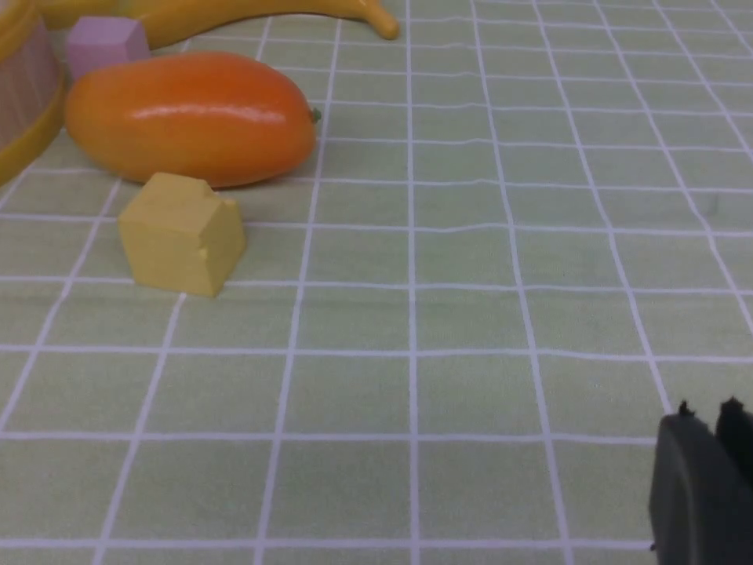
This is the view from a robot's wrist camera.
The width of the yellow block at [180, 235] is 5.5 cm.
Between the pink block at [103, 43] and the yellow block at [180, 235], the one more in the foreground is the yellow block.
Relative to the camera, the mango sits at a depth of 32.7 cm.
